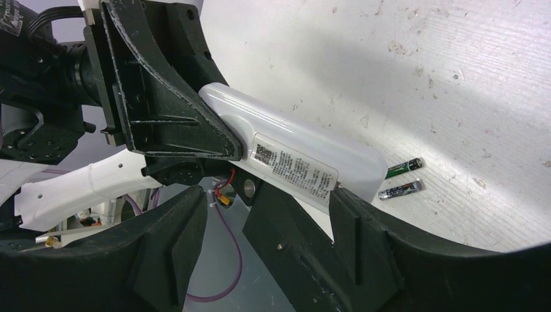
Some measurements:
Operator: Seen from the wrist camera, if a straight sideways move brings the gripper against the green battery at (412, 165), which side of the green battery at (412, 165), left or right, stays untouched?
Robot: right
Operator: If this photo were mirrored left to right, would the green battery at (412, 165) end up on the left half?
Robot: yes
